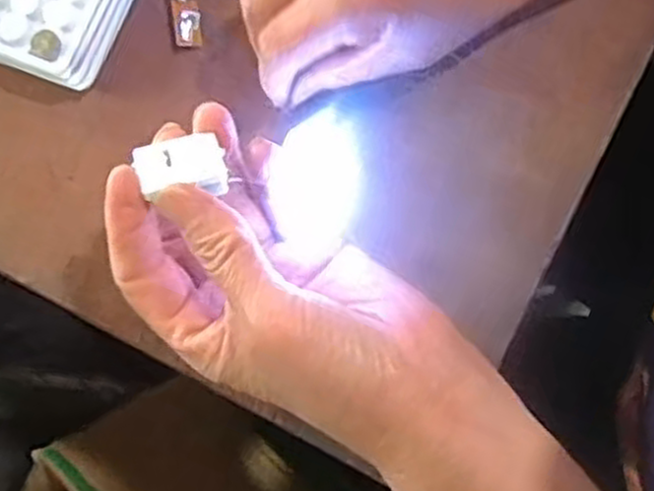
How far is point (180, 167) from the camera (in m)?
0.249
